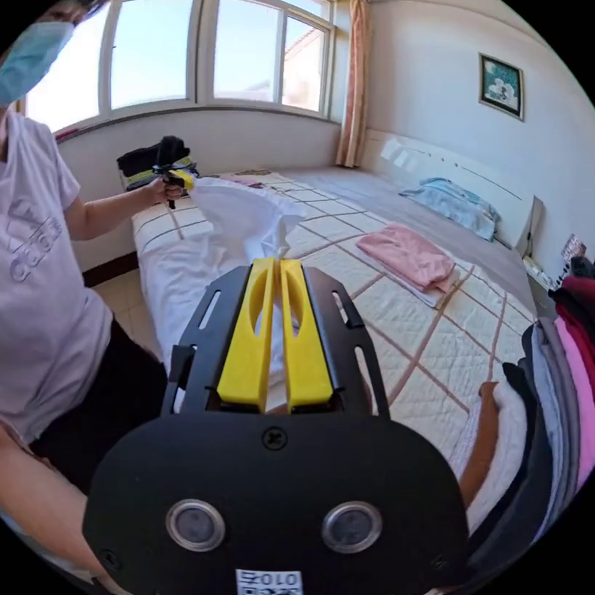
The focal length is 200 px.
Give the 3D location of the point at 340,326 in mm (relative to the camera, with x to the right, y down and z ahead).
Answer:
(18, 12, 83)

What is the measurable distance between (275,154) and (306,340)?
1804 mm

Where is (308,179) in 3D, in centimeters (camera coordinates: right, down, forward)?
(8.6, -82.2, 128.1)

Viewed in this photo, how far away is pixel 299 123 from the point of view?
1374 millimetres

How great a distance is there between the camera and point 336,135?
1687 millimetres

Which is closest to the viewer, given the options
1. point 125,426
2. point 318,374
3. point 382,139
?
point 318,374

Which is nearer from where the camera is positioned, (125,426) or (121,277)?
(125,426)

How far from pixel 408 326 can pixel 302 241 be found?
405 millimetres

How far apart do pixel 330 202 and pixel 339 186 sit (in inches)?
15.21

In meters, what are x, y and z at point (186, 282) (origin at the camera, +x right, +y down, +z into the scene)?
(-0.271, -0.035, 0.450)

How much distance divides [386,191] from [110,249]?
2.22 meters

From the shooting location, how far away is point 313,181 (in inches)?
49.22

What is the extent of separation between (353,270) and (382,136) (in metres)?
2.04

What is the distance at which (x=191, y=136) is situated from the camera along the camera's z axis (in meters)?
0.97

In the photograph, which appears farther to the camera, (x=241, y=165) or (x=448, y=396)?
(x=241, y=165)

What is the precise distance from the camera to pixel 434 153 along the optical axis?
135.3 centimetres

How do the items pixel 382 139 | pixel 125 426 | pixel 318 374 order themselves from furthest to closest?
1. pixel 382 139
2. pixel 125 426
3. pixel 318 374

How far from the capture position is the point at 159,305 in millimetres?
410

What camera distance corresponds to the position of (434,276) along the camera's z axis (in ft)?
1.65

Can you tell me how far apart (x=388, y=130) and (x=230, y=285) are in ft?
7.89

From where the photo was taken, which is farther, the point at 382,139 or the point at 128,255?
the point at 382,139

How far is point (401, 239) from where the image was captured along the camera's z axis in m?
0.62

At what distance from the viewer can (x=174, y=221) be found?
2.222 feet
